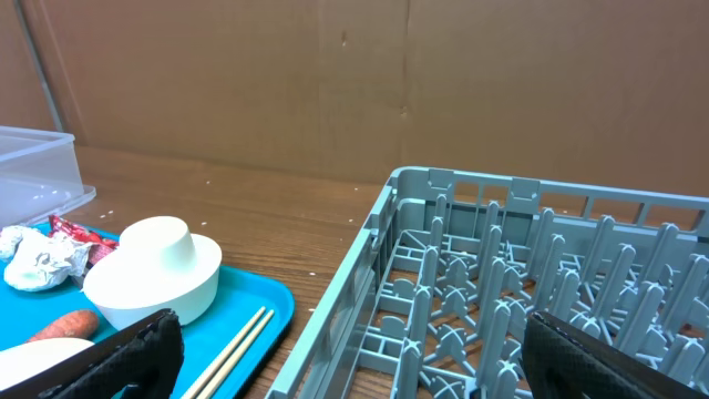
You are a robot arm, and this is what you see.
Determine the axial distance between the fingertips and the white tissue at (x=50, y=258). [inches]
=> Around 9.3 in to go.
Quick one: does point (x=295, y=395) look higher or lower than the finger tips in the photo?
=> In the photo, point (x=295, y=395) appears lower than the finger tips.
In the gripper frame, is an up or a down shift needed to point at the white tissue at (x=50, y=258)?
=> It's down in the gripper's frame.
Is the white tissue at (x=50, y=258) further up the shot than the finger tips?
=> Yes.
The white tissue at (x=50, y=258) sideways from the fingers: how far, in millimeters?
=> From here, 315 mm left.
